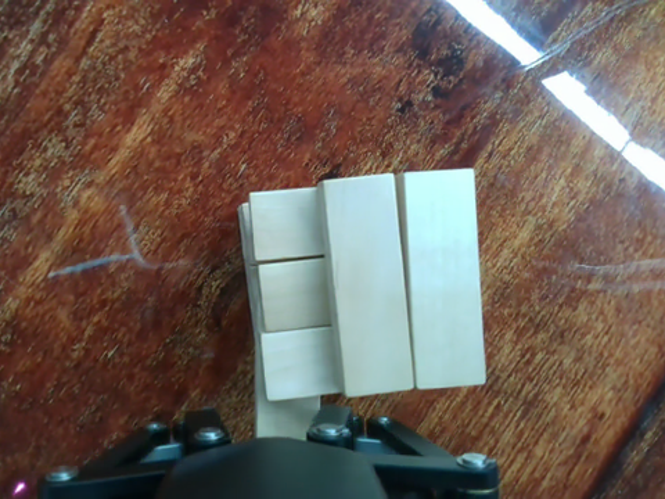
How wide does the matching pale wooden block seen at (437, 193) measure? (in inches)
1.0 inches
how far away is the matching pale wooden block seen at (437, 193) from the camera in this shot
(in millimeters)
217 millimeters
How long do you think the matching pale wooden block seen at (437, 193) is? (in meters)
0.074 meters
